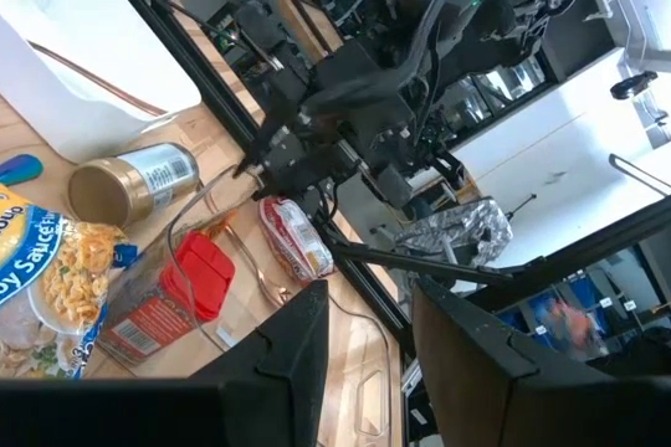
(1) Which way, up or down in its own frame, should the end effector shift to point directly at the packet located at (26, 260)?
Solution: Down
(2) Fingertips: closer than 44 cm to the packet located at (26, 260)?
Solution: Yes
